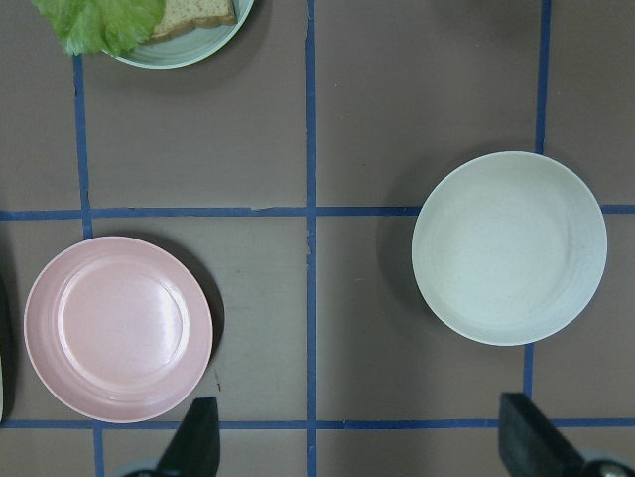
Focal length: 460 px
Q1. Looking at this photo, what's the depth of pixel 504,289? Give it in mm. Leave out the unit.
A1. 499

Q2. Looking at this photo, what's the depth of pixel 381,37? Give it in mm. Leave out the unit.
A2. 481

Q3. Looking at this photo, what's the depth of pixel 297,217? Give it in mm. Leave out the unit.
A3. 500

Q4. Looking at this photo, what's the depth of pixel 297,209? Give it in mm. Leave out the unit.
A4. 499

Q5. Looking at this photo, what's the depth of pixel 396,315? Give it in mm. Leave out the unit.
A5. 510

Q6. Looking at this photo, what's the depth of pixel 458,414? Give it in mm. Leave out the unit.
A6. 520

